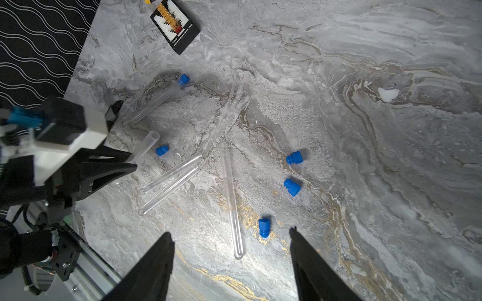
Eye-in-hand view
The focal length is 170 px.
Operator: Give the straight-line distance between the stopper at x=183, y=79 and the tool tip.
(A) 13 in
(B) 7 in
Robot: A
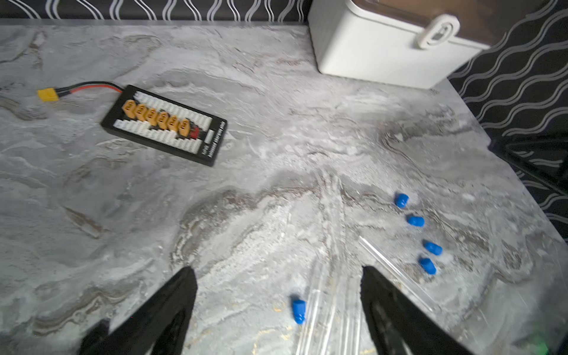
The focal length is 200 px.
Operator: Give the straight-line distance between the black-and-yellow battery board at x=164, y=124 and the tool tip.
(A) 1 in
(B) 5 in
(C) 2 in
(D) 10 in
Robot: D
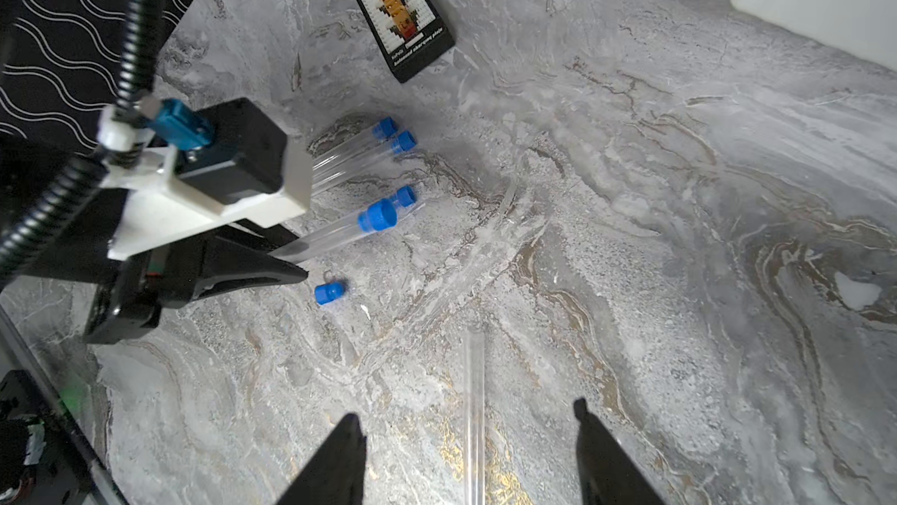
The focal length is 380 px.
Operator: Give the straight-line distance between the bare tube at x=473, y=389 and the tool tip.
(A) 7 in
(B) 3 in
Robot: A
